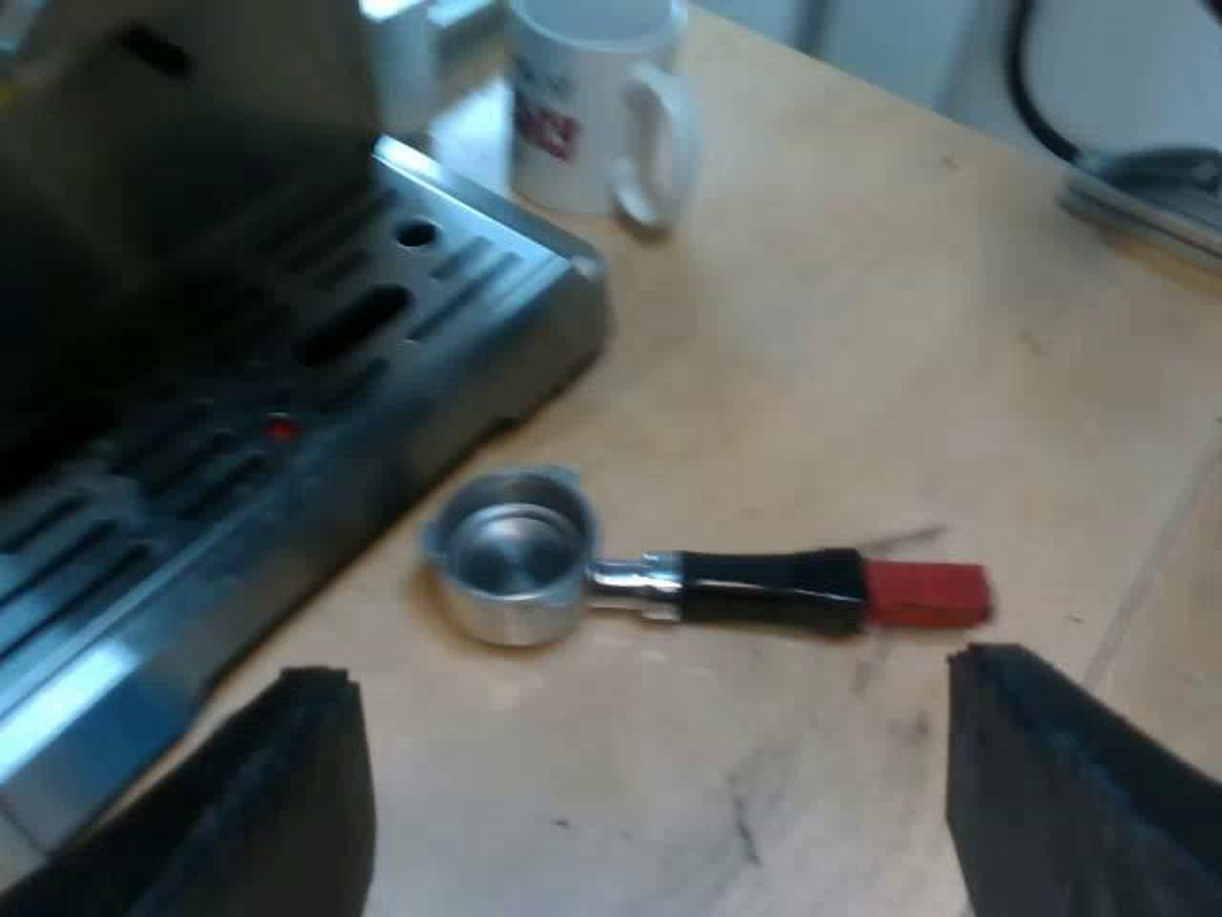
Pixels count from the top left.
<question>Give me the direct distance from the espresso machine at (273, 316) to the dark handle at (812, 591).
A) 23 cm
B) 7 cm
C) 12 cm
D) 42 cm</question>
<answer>A</answer>
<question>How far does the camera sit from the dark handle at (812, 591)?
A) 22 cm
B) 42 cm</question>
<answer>B</answer>
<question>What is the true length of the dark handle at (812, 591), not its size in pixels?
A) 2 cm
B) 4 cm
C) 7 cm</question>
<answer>C</answer>
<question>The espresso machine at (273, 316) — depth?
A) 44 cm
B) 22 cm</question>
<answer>A</answer>
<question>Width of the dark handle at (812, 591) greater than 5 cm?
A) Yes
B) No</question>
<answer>B</answer>
